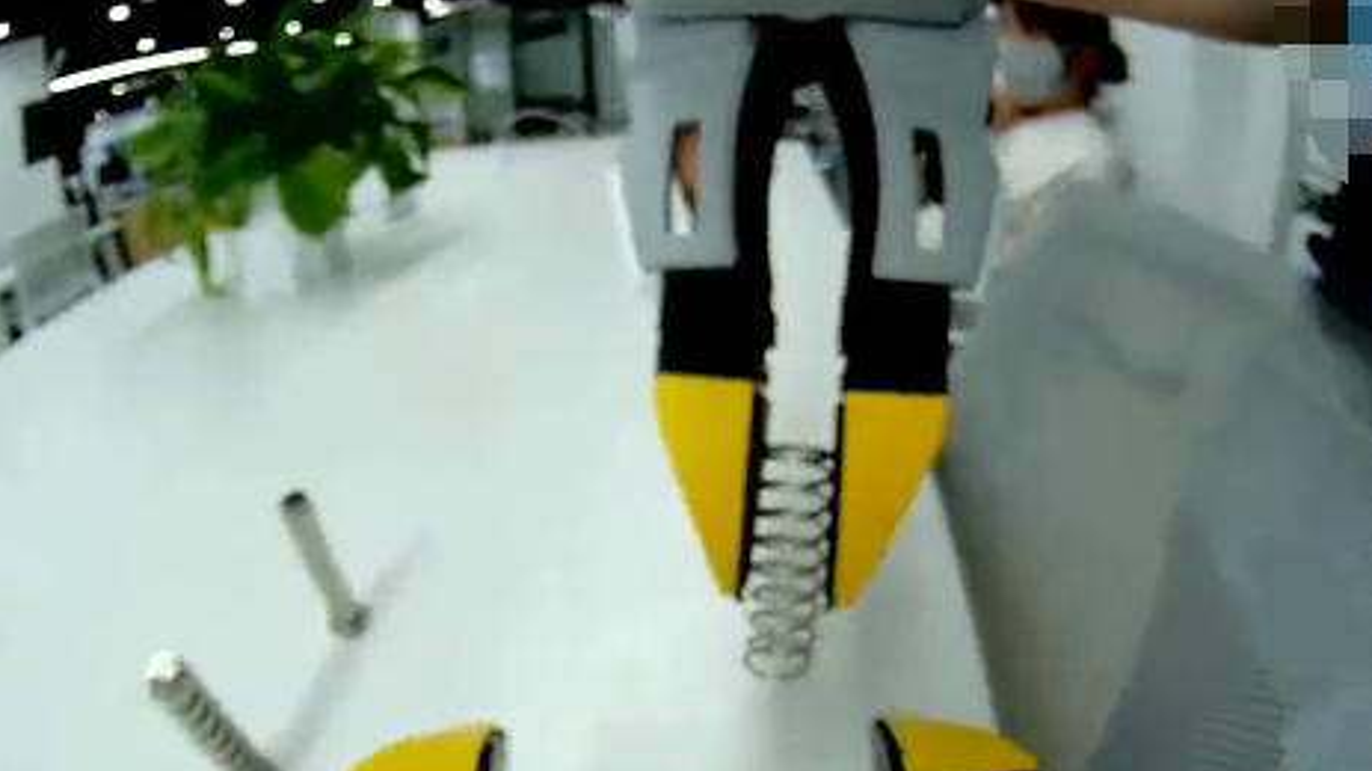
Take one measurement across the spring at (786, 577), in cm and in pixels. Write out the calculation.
Real size ≈ 5.1 cm
Endpoints: (778, 676), (798, 445)
Size in pixels = √((798 − 778)² + (676 − 445)²) = 232 px
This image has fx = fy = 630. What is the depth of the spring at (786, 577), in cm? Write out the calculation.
Depth = focal length × real size ÷ size in pixels = 630 × 5.1 ÷ 232 = 13.8 cm
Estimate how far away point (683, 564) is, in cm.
23.4
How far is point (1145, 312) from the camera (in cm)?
20.4
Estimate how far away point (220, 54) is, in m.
0.41
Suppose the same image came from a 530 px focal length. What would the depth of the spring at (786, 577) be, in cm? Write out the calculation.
Depth = focal length × real size ÷ size in pixels = 530 × 5.1 ÷ 232 = 11.7 cm
